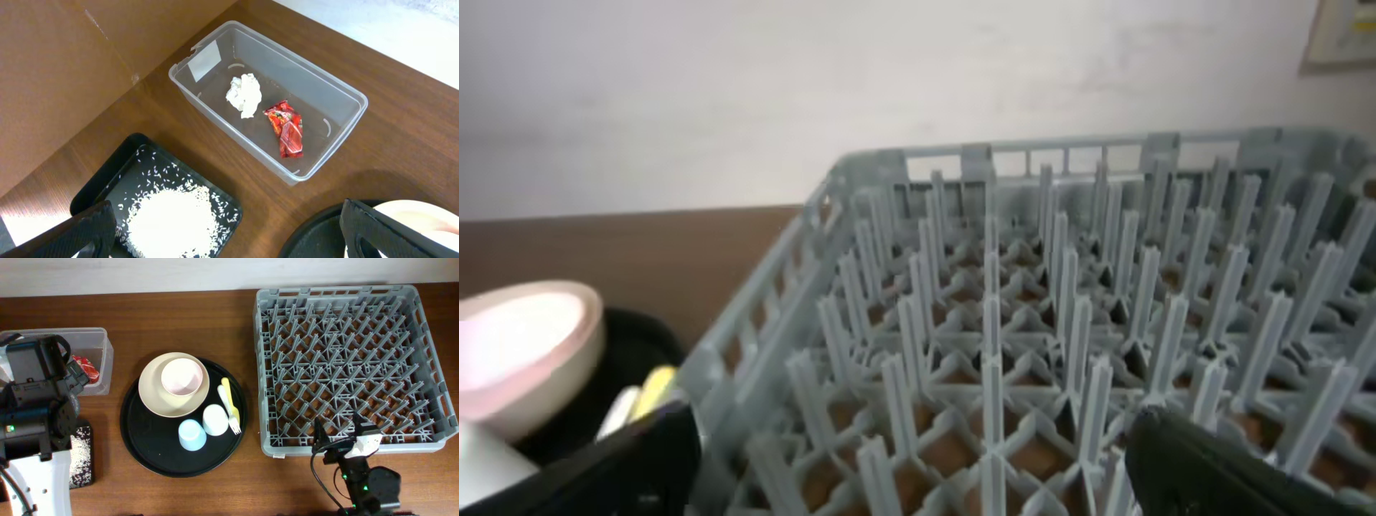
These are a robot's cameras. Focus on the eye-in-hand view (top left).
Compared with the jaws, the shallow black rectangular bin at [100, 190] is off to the left.
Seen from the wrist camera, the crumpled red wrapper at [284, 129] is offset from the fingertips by 10.1cm to the right.
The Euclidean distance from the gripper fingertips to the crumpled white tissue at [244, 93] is 39.1cm.
